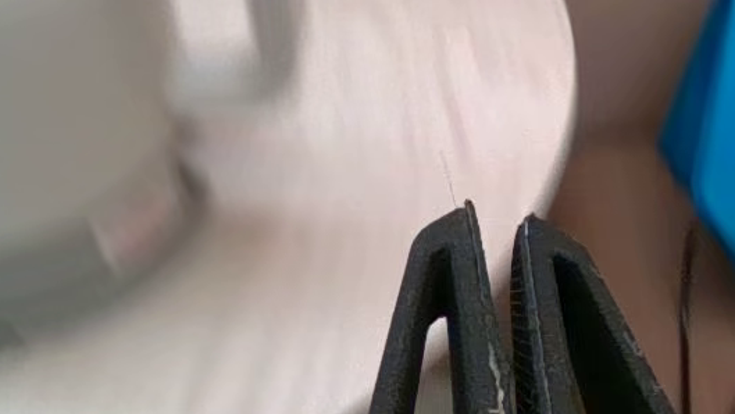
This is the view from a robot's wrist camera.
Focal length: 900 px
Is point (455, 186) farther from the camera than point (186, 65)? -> Yes
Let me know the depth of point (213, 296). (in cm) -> Roughly 33.3cm
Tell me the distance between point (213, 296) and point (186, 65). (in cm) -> Roughly 8.4cm
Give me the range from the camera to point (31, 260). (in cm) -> Roughly 29.4cm
